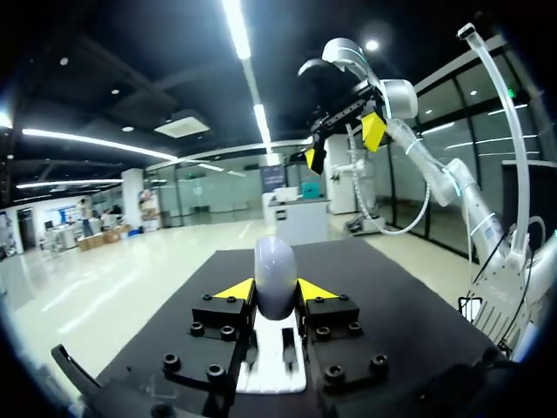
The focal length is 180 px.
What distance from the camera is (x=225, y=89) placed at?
2461 millimetres

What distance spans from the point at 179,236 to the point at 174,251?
1.223 metres

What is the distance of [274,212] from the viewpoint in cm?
258.7

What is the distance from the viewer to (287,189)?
3.014 meters

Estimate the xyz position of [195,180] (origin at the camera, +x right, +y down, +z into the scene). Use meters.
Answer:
(-2.711, -0.996, 5.322)

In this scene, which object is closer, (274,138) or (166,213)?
(274,138)

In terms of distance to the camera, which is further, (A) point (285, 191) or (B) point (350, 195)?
(B) point (350, 195)

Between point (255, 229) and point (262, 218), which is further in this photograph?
point (262, 218)

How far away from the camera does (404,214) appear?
8.854 ft

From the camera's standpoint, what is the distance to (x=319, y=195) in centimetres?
311.9

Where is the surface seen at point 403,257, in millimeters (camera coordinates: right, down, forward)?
(1455, 537, 1779)

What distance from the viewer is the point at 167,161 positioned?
5.173 metres

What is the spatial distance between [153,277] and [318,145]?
2536mm

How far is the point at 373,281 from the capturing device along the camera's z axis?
16.08 inches

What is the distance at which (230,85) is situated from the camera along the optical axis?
2.384 m

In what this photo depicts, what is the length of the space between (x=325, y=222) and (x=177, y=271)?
2.151 meters

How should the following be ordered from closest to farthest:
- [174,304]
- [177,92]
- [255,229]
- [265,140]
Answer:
[174,304] < [177,92] < [255,229] < [265,140]

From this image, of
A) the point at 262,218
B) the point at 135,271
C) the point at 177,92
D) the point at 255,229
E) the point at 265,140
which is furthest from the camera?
the point at 262,218

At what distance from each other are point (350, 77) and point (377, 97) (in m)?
0.052

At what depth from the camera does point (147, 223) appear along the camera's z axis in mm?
4645

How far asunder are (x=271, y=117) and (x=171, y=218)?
4.485 metres

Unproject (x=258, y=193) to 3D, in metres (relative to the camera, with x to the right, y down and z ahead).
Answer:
(-0.651, -0.523, 5.193)

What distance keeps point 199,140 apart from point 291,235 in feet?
12.321
